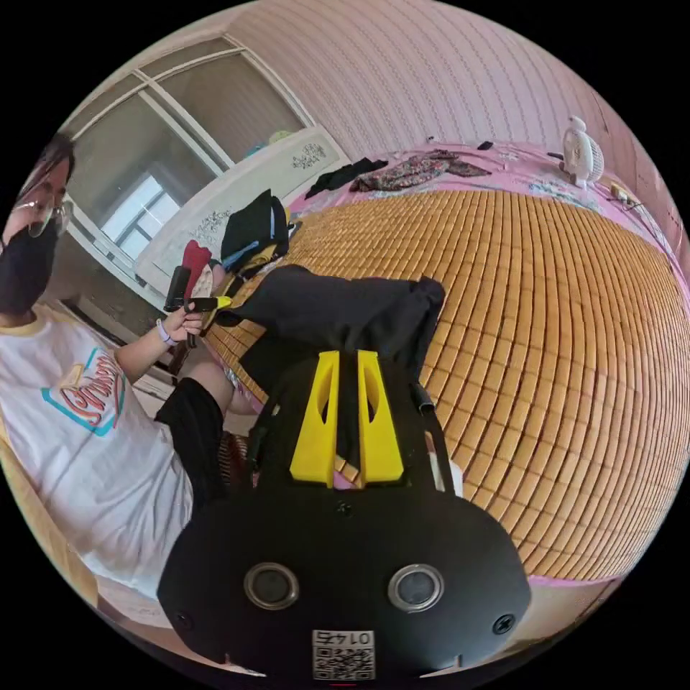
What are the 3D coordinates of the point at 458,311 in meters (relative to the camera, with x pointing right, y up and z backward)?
(0.175, 0.059, -0.270)

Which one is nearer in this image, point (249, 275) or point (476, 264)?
point (476, 264)

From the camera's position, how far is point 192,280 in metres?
0.655

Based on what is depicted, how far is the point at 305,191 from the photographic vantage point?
1195mm

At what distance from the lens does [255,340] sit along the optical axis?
498 mm

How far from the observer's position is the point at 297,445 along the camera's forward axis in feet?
0.218

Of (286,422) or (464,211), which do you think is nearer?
(286,422)

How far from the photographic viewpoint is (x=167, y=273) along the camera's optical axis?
81.9 centimetres

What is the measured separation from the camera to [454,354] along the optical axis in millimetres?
246

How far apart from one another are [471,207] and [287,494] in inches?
25.00

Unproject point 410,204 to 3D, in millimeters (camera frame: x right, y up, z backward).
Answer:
(212, 455, -511)

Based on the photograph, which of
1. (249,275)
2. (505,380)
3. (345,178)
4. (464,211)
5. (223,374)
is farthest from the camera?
(345,178)

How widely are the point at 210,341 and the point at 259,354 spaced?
1.297ft

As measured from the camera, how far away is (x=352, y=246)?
20.17 inches

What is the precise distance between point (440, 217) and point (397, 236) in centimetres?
13.0

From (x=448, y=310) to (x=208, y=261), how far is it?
86.5 centimetres

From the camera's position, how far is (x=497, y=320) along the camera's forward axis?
235 mm

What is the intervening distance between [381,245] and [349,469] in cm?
47.8

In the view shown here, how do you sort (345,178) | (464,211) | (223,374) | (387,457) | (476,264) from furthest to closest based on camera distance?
(345,178), (223,374), (464,211), (476,264), (387,457)

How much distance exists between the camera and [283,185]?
1.085m

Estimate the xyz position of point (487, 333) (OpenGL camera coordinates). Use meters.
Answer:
(0.200, 0.025, -0.236)

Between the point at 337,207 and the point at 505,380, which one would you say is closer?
the point at 505,380

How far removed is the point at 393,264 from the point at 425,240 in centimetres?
9.9
